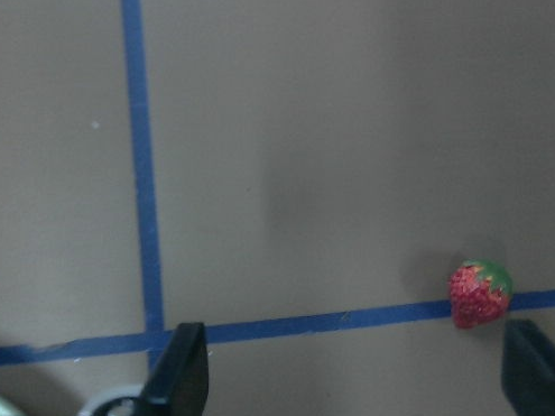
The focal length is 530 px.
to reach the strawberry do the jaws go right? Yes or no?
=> yes
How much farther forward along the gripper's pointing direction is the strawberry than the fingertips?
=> roughly 0.10 m
